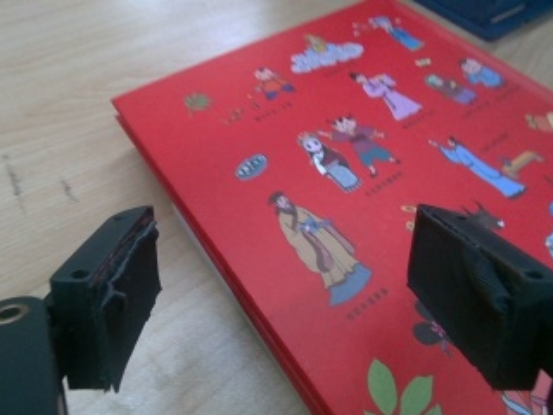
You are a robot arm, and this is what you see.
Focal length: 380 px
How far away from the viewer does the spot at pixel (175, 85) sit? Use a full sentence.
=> From where the picture was taken, the spot at pixel (175, 85) is about 6.9 inches away.
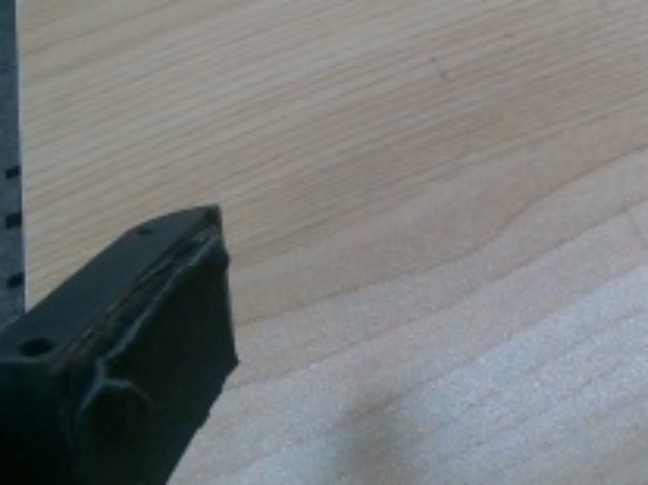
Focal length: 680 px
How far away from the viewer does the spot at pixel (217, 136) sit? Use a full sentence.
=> From where the picture was taken, the spot at pixel (217, 136) is about 6.7 inches away.
